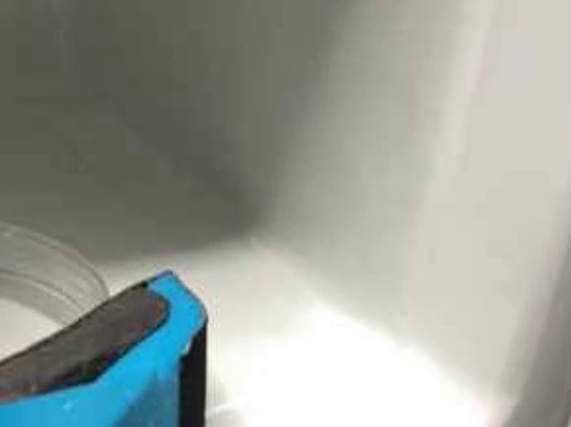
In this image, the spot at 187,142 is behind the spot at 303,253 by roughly 50 millimeters.
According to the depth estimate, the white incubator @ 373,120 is 243 millimeters from the camera.
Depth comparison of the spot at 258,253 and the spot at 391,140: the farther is the spot at 258,253.
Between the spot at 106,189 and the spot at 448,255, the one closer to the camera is the spot at 448,255.
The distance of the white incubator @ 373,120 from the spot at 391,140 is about 9 millimeters.
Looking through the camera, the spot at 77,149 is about 335 millimeters away.
